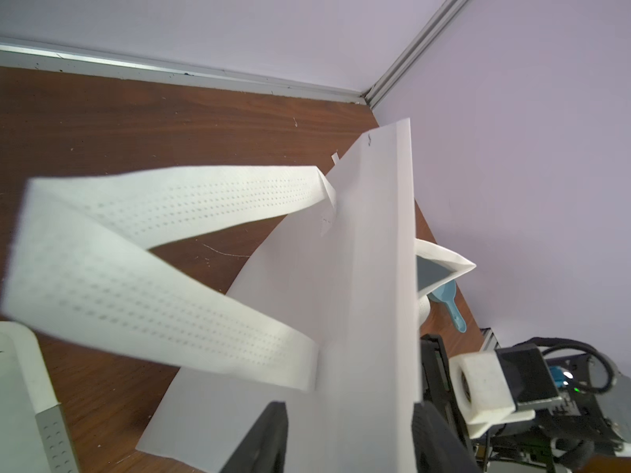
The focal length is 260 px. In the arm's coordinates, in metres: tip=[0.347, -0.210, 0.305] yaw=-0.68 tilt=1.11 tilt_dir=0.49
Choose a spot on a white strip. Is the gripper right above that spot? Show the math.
White strip: pixel (90, 289)
Spot straight below the gripper: (191, 409)
Gap right in the picture ≈ -0.081 m
Gap up in the picture ≈ 0.025 m
Picture right, in the arm's axes = (cos(yaw), sin(yaw)) = (cos(-0.68), sin(-0.68)) = (0.778, -0.629)
Picture up, in the arm's axes = (-sin(yaw), cos(yaw)) = (0.629, 0.778)
Move = gap right * picture right + gap up * picture up = -0.081 * (0.778, -0.629) + 0.025 * (0.629, 0.778) = (-0.047, 0.070) m
Goal = tip + move = (0.347, -0.210) + (-0.047, 0.070) = (0.300, -0.140) m
Distance to move = sqrt((-0.047)^2 + 0.070^2) = 0.084 m
Lined up (within 0.02 m)? 0.084 >= 0.02, so no
